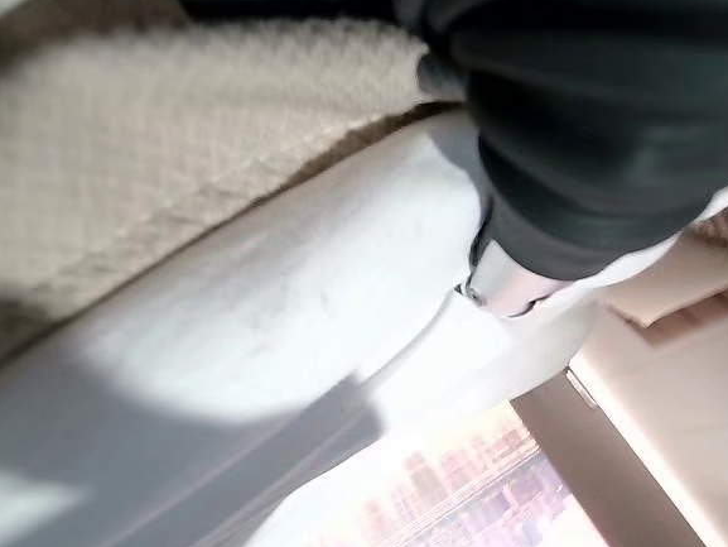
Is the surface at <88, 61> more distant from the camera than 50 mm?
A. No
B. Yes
B.
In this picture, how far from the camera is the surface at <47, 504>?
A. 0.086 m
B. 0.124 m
A.
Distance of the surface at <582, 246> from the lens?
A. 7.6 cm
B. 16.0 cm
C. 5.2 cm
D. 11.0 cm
A.
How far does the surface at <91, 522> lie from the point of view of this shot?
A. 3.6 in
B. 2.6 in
A.
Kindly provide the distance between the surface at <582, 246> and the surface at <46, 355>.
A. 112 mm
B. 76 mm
A.
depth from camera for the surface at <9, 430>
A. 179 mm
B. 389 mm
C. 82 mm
C.
